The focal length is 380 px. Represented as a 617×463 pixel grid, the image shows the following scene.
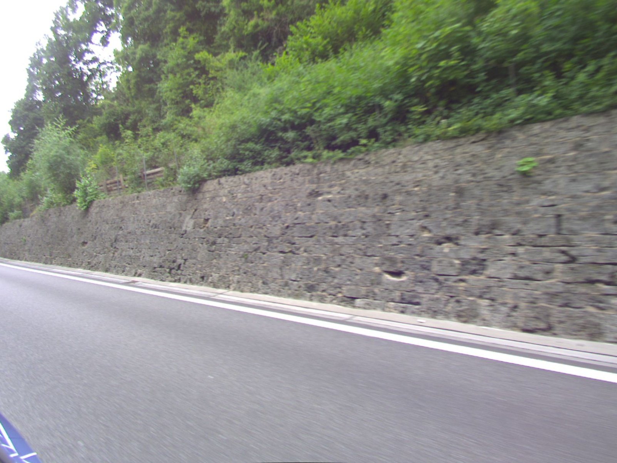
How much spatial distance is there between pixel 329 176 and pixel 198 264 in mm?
4765

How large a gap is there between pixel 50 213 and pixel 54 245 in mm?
3176

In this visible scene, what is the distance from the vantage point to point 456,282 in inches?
242

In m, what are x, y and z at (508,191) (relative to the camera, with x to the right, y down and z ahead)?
(3.09, -0.59, 6.00)

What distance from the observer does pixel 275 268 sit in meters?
8.83

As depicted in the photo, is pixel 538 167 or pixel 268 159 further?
pixel 268 159

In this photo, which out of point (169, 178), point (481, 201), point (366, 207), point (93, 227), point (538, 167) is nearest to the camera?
point (538, 167)

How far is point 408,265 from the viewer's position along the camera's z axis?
673 centimetres

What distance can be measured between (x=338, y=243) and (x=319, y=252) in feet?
1.71

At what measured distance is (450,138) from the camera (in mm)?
6837

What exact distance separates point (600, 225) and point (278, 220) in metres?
6.09

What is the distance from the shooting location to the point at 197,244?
1120cm

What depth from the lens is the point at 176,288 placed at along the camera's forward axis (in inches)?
428

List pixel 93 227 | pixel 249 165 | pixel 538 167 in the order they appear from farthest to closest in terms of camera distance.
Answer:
pixel 93 227, pixel 249 165, pixel 538 167

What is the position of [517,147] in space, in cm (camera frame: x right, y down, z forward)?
(327, -128, 608)

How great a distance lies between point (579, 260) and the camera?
5.26 m

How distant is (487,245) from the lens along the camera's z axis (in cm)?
604

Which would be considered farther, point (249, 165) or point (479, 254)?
point (249, 165)

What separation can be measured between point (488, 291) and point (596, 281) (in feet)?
4.29

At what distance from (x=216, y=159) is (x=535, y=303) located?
9.63 m

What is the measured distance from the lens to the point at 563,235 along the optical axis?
534cm

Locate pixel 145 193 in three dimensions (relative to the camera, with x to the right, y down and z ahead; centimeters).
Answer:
(-608, -136, 1422)
